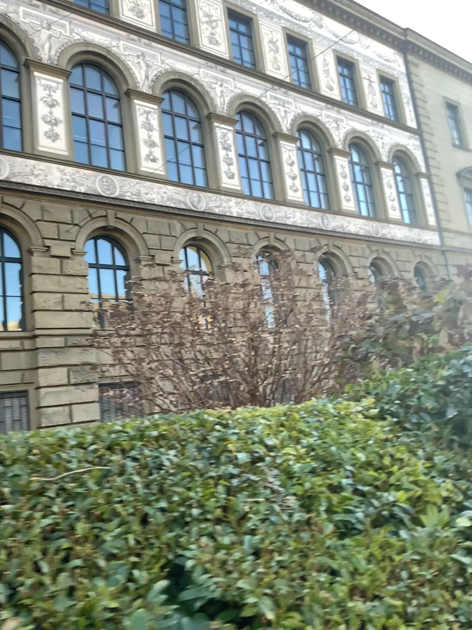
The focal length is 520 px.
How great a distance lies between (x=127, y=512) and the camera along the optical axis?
1368 millimetres

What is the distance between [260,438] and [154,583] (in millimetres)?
864

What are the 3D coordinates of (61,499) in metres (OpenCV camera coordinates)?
(-0.46, 0.50, 1.37)

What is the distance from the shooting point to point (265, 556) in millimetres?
1276

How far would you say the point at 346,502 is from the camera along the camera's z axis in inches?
63.7

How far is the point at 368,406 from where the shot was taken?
2.49m

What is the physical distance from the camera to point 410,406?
7.99 ft

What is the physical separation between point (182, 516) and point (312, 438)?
2.48 feet

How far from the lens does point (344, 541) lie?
1405 mm

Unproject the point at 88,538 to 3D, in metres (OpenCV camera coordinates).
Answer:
(-0.35, 0.55, 1.23)

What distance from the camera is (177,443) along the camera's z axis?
1.83 metres

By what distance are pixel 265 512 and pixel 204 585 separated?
0.36 meters

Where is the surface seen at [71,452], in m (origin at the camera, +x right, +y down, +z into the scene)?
(-0.51, 0.45, 1.62)

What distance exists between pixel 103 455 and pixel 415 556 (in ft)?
3.16

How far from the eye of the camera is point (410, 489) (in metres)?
1.77

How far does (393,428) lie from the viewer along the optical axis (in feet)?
7.48
